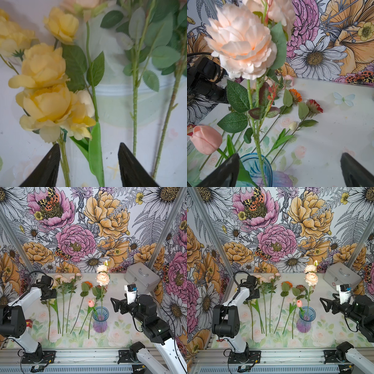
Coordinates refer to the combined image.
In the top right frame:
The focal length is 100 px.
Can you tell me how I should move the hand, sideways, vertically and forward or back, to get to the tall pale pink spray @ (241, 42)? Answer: 1.8 in to the left, 3.4 in up, 1.8 in forward
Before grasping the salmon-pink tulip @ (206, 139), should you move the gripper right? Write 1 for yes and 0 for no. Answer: 0
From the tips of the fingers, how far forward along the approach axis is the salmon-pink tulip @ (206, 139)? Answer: 2.0 in
